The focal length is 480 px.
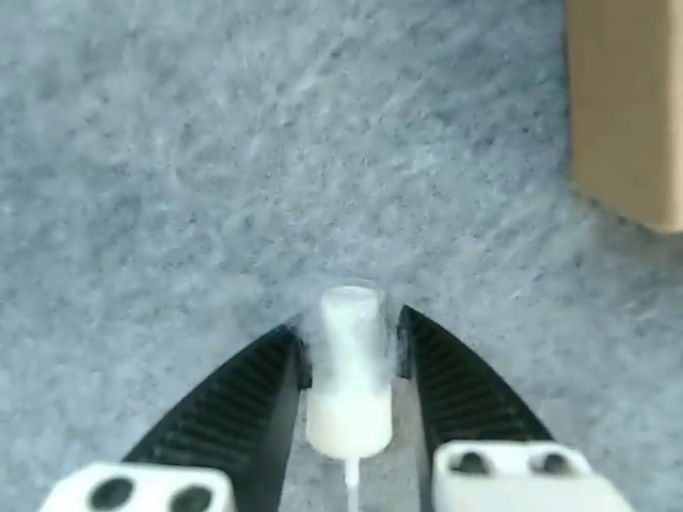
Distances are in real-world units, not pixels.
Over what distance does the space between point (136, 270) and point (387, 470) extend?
9.4cm

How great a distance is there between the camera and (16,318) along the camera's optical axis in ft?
0.443

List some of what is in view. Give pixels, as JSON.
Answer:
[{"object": "thin dip tube", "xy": [351, 485]}]

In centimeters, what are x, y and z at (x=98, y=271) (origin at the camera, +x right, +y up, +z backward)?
(-6.4, -0.4, -12.9)

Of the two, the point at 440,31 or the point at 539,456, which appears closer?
the point at 539,456

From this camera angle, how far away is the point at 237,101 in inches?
4.43

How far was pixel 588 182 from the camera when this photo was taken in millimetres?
102

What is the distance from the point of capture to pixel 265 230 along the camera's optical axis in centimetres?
12.3

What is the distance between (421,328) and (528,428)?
0.128 feet

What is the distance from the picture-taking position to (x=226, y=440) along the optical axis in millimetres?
86

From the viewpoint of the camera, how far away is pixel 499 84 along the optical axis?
109 millimetres

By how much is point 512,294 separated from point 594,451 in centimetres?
5.7

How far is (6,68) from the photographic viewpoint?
0.112 metres

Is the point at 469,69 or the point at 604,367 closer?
the point at 469,69

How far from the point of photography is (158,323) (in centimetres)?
13.3

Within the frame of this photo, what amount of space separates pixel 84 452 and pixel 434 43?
0.154m

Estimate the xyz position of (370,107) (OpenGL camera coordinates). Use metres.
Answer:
(0.007, 0.034, -0.111)
